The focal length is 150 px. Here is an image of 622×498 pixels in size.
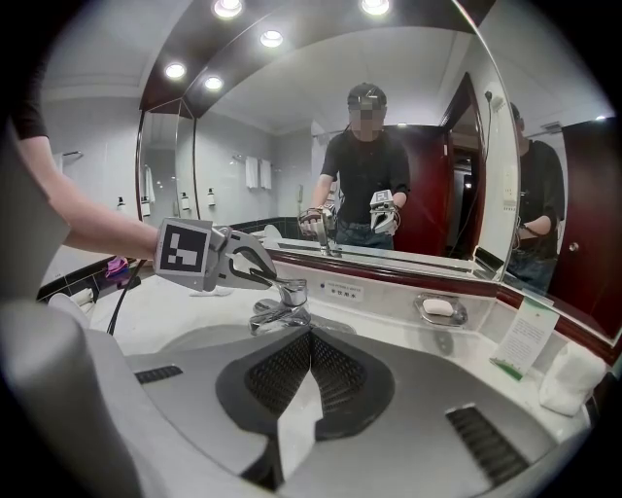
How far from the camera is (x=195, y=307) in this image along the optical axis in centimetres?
35.1

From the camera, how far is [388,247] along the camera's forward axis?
0.930 metres

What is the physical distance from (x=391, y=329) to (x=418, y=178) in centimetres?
147.0

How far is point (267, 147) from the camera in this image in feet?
5.375

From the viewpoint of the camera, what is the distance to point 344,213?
954mm

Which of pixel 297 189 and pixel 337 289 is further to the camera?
pixel 297 189

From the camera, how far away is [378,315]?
32.1 cm

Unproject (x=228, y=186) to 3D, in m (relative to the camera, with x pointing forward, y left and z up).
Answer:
(1.332, 0.863, 0.679)

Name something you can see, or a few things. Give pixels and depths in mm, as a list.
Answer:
- faucet (281, 309): 269 mm

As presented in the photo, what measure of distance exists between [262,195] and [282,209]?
355 millimetres

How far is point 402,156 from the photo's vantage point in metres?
0.700

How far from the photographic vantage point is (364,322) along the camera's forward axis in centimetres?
31.5

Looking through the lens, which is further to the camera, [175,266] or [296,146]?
[296,146]

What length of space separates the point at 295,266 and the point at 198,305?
32.1cm

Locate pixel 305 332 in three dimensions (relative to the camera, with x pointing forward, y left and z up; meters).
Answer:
(0.098, 0.005, -0.058)

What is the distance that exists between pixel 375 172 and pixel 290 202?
4.484ft

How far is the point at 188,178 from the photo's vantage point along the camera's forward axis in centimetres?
99.0
